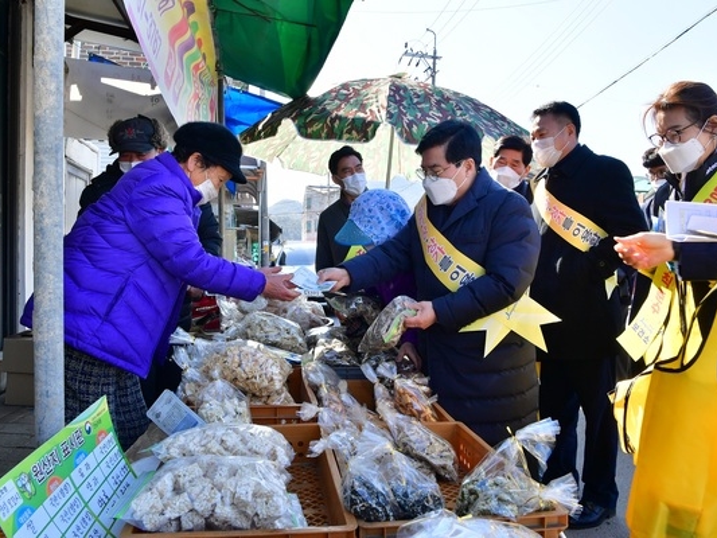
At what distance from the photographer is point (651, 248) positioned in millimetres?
2057

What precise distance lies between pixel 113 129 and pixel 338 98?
1921 mm

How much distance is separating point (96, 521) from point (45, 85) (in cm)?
99

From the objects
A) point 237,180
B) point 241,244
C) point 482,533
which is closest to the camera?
point 482,533

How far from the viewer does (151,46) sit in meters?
2.26

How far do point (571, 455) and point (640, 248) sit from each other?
5.89 feet

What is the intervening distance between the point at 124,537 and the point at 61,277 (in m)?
0.63

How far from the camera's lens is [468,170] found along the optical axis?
2.30m

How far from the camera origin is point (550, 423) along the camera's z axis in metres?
1.71

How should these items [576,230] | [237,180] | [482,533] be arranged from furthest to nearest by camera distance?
[576,230] > [237,180] > [482,533]

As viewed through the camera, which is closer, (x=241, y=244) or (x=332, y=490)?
(x=332, y=490)

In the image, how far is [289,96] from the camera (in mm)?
5585

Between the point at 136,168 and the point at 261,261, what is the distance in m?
17.6

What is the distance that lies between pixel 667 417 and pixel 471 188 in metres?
1.08

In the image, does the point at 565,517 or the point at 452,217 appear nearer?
the point at 565,517

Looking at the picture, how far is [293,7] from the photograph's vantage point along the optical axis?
4503 mm

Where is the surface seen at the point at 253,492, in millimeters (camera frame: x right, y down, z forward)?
(-225, 479, 1217)

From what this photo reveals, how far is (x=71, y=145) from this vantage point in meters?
7.98

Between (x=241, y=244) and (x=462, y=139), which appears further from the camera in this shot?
(x=241, y=244)

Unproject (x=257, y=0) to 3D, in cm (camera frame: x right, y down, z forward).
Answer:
(-80, -212, 449)

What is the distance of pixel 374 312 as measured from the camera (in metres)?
2.82

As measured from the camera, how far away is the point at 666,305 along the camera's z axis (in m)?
2.33

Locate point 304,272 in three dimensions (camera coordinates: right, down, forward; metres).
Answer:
(-0.24, 0.01, 2.51)
